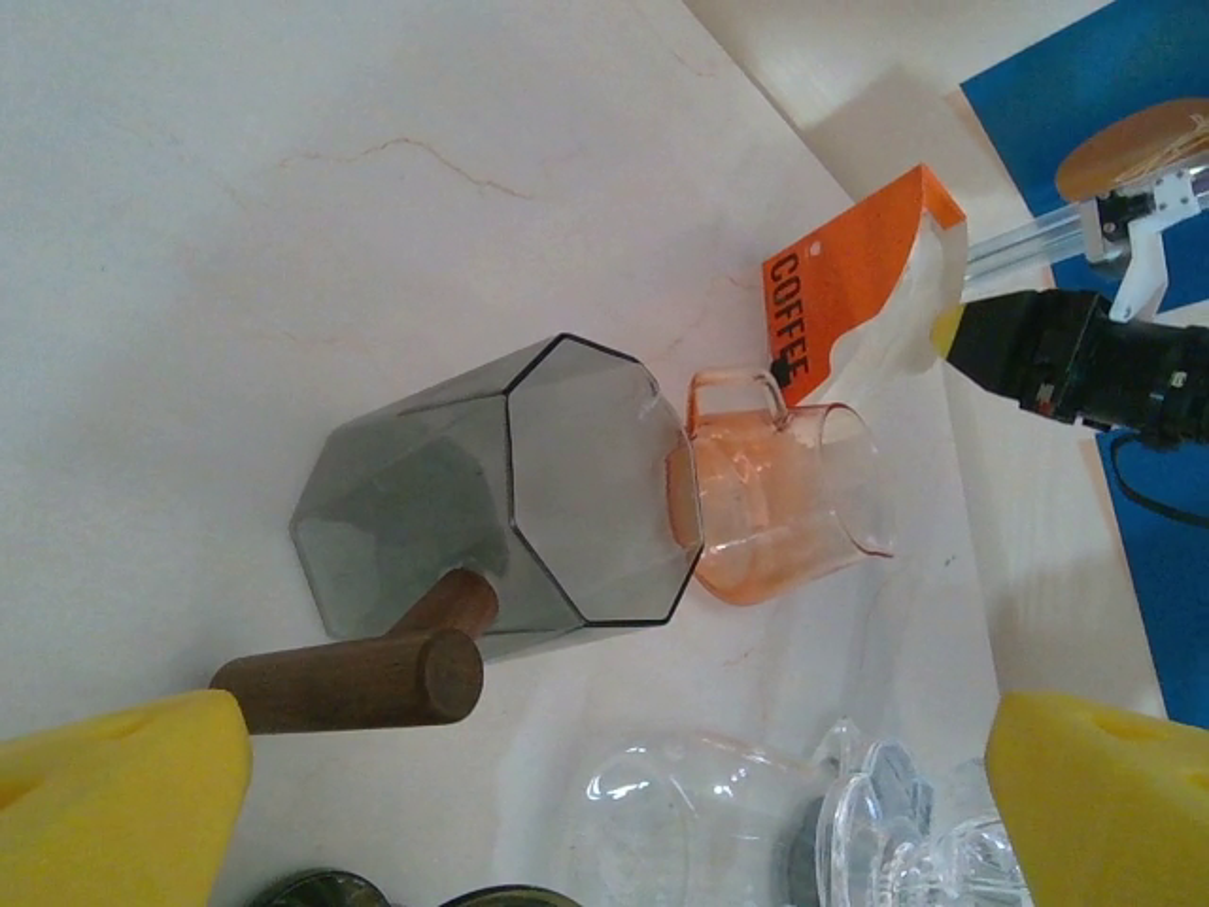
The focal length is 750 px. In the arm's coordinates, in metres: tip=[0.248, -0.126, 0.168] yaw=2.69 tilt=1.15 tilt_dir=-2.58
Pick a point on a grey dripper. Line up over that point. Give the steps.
Grey dripper: pixel (501, 501)
Where the gripper would land: (154, 763)
Gap right in the image ≈ 0.031 m
Gap up in the image ≈ 0.056 m
Image right, in the arm's axes = (cos(yaw), sin(yaw)) = (cos(2.69), sin(2.69)) = (-0.900, 0.436)
Image up, in the arm's axes = (-sin(yaw), cos(yaw)) = (-0.436, -0.900)
Move = gap right × image right + gap up × image up = 0.031 × (-0.900, 0.436) + 0.056 × (-0.436, -0.900) = (-0.052, -0.037) m
Target = tip + move = (0.248, -0.126) + (-0.052, -0.037) = (0.196, -0.163) m
Distance to move = √((-0.052)² + (-0.037)²) = 0.064 m
Lined up already (within 0.02 m)? 0.064 ≥ 0.02, so no
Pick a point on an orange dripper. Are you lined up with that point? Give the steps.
Orange dripper: pixel (775, 501)
Where the gripper would land: (154, 763)
Gap right in the image ≈ 0.222 m
Gap up in the image ≈ 0.118 m
Image right, in the arm's axes = (cos(yaw), sin(yaw)) = (cos(2.69), sin(2.69)) = (-0.900, 0.436)
Image up, in the arm's axes = (-sin(yaw), cos(yaw)) = (-0.436, -0.900)
Move = gap right × image right + gap up × image up = 0.222 × (-0.900, 0.436) + 0.118 × (-0.436, -0.900) = (-0.251, -0.009) m
Target = tip + move = (0.248, -0.126) + (-0.251, -0.009) = (-0.003, -0.135) m
Distance to move = √((-0.251)² + (-0.009)²) = 0.251 m
Lined up (within 0.02 m)? 0.251 ≥ 0.02, so no
